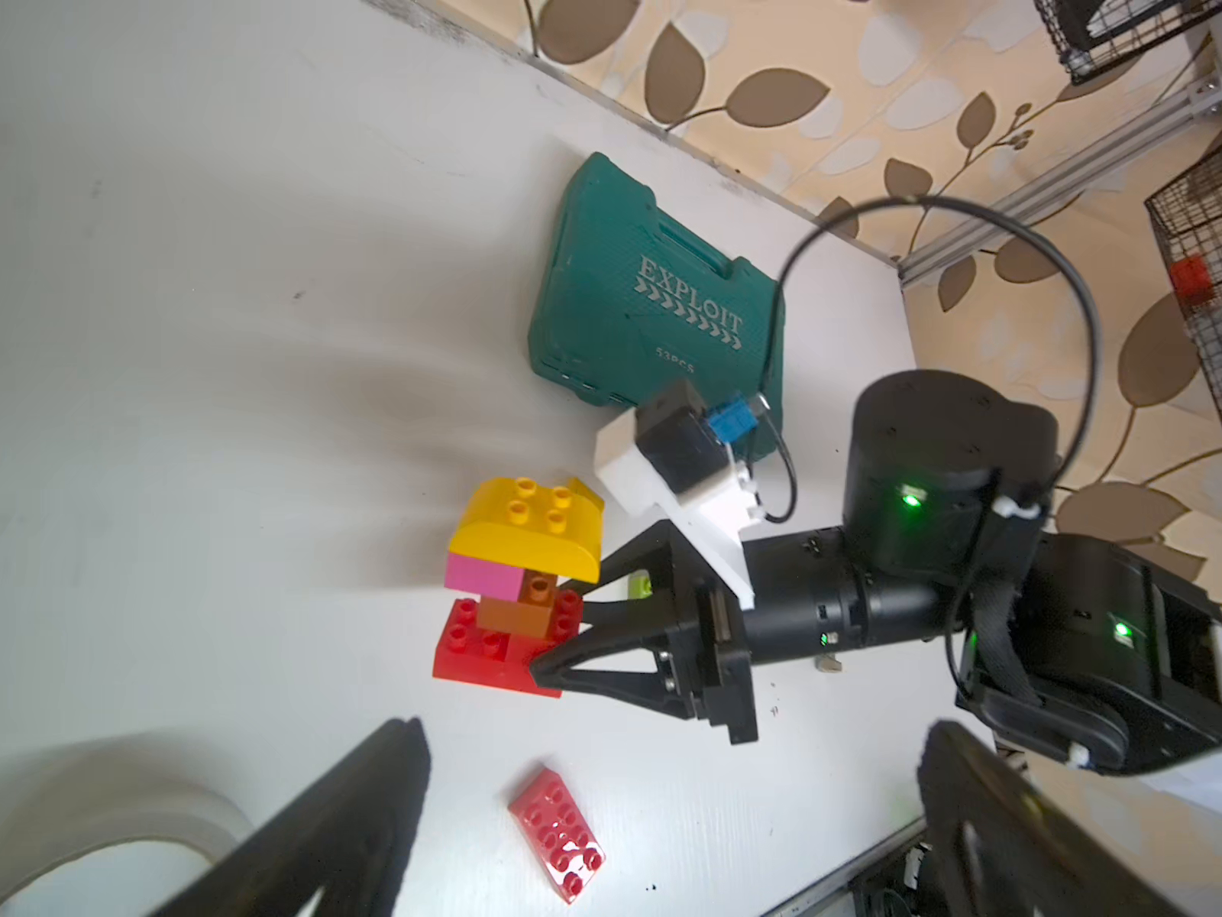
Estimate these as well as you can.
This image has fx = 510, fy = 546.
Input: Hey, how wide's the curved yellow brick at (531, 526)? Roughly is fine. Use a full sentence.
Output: A grasp on the curved yellow brick at (531, 526) requires a jaw opening of about 4 centimetres.
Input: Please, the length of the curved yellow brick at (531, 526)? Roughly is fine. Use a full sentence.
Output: The length of the curved yellow brick at (531, 526) is about 6 centimetres.
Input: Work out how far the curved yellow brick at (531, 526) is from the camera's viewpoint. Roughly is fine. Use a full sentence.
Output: The curved yellow brick at (531, 526) sits 23 centimetres from the camera.
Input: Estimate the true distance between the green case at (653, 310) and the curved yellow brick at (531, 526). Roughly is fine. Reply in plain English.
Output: Straight-line distance, the green case at (653, 310) to the curved yellow brick at (531, 526): 25 centimetres.
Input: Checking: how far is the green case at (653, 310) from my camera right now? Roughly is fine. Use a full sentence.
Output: Seen from the camera, the green case at (653, 310) lies at a depth of 43 centimetres.
